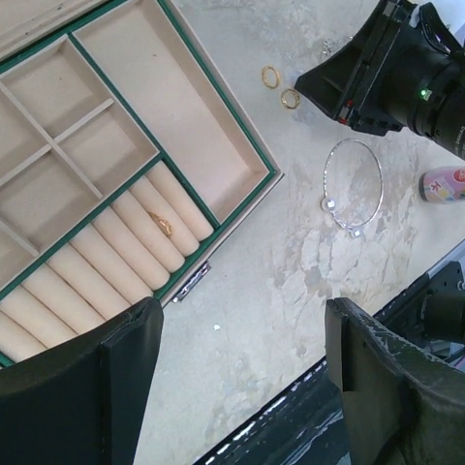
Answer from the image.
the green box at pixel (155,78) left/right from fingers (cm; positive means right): -7.1
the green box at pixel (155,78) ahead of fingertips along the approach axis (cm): 19.0
